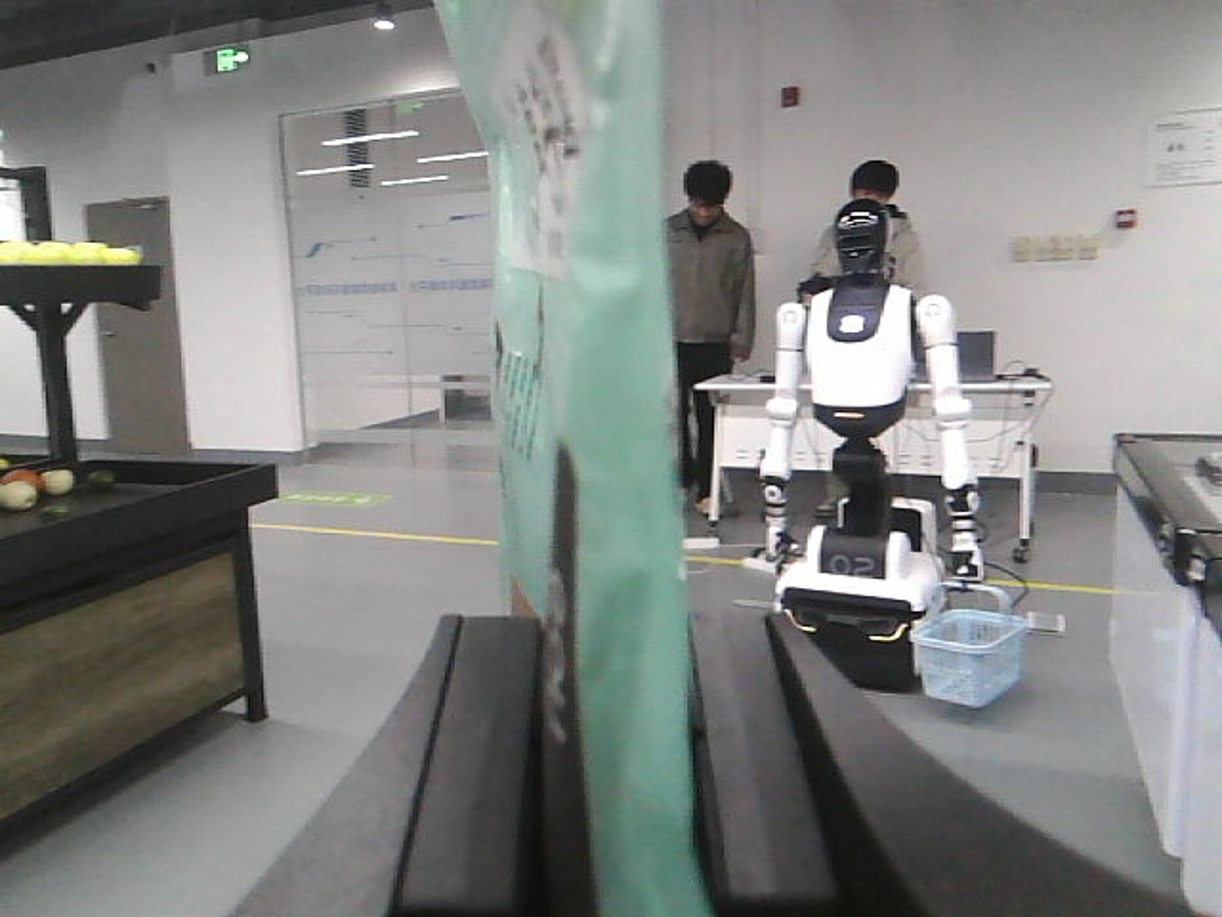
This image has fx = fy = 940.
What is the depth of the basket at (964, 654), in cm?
271.6
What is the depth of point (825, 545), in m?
2.99
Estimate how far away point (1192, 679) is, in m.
1.36
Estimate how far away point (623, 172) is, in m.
0.07
